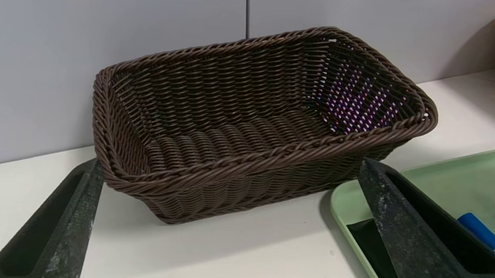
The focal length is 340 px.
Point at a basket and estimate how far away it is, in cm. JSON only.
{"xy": [240, 124], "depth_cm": 44.5}
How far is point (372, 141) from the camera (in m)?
0.28
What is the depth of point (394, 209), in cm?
9.8
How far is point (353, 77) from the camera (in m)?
0.38
